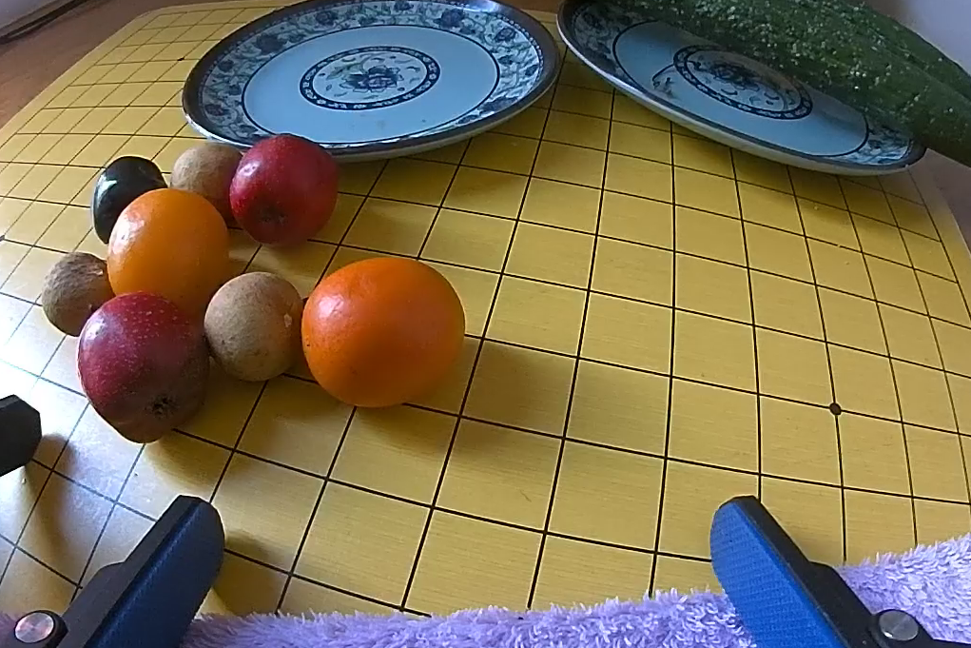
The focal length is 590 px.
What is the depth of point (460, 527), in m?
0.115
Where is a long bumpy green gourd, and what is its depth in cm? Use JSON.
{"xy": [765, 23], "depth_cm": 18.7}
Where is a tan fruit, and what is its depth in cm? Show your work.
Pixel: (253, 319)
Opposite edges: (253, 272), (253, 380)
Size in pixels = 380 - 272 = 108 px
Real size ≈ 2.4 cm
Depth = focal length · real size / size in pixels = 590 · 2.4 / 108 = 13.1 cm
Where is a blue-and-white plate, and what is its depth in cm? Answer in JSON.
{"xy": [400, 69], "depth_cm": 22.1}
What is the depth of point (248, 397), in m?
0.133
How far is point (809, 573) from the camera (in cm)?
7.5
